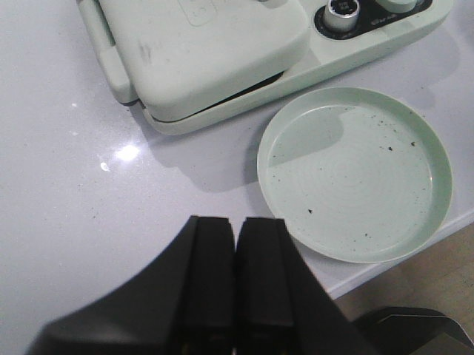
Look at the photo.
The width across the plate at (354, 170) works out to 18.4 centimetres.
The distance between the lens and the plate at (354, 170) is 36.9 centimetres.
